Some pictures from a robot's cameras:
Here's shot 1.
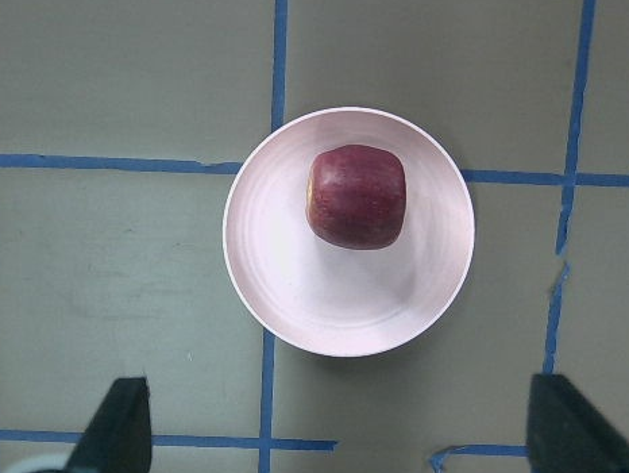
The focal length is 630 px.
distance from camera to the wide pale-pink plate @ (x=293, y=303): 52 cm.
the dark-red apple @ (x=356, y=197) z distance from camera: 43 cm.
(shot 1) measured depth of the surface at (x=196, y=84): 50 cm.
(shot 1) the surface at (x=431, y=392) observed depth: 55 cm.
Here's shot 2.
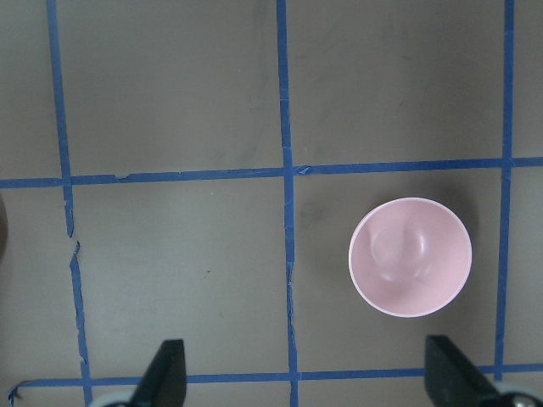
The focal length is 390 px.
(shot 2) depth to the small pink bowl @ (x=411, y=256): 43 cm.
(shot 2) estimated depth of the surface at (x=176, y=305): 45 cm.
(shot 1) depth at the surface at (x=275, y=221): 51 cm.
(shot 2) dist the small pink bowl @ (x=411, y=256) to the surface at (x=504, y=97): 20 cm.
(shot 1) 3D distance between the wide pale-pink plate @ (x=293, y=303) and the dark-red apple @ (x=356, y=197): 13 cm.
